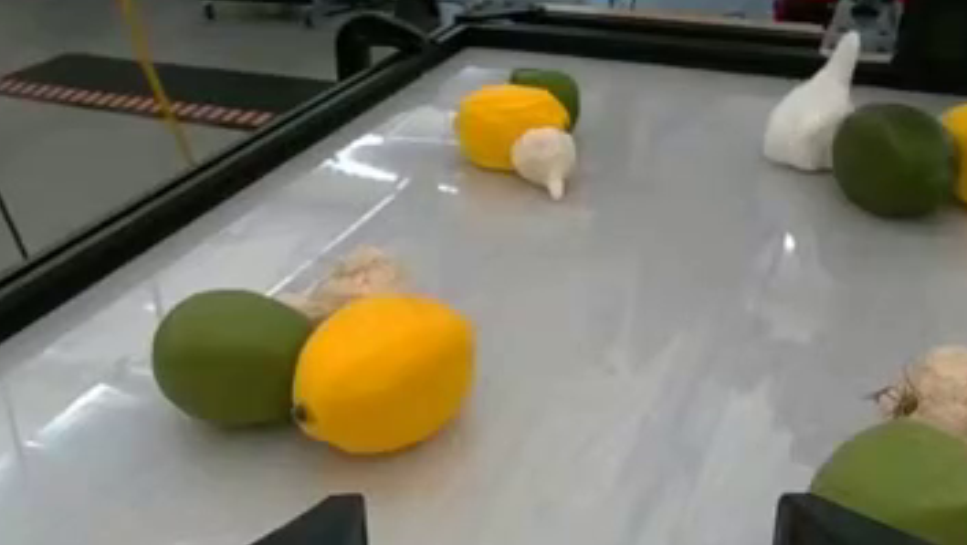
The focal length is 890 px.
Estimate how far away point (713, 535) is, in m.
0.277
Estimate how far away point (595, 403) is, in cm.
33.4
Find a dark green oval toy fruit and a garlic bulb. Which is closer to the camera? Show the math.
Dark green oval toy fruit: at (894, 154), depth ≈ 43.9 cm
Garlic bulb: at (814, 108), depth ≈ 49.8 cm
Depths: 43.9 < 49.8
Closer: dark green oval toy fruit
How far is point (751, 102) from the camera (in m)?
0.608
